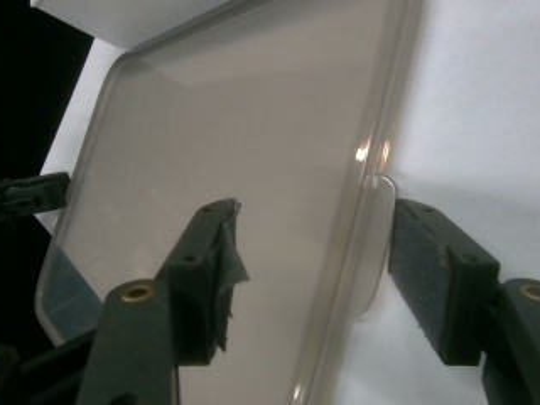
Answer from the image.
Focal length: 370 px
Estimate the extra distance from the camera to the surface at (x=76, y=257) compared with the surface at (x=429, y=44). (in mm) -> 192 mm
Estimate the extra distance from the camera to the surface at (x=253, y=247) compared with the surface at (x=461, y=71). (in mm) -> 53 mm
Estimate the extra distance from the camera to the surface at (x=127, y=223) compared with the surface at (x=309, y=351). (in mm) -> 133 mm
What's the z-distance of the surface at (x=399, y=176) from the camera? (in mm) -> 134 mm
